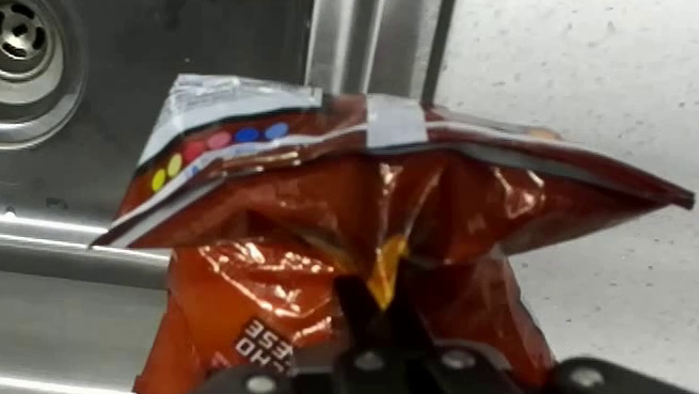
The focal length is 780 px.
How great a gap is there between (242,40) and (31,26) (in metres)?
0.13

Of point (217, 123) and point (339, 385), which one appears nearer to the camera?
point (339, 385)

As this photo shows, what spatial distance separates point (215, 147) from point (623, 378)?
0.262ft

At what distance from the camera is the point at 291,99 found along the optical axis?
159 mm

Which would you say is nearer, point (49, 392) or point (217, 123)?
point (217, 123)

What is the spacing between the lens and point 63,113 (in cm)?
45.4

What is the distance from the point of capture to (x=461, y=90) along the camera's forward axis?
31.9 centimetres

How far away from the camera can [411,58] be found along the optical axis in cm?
30.9

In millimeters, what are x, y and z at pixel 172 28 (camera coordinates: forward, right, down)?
(433, -99, -95)

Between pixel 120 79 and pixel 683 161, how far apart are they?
0.958ft

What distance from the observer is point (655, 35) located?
0.32m

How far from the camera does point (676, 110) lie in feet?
1.08

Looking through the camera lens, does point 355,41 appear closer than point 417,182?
No

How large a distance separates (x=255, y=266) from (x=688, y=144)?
0.24 metres

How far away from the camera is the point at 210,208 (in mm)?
144

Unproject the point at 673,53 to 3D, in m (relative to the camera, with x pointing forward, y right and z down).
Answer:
(0.318, 0.119, -0.053)

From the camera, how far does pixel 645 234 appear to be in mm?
352
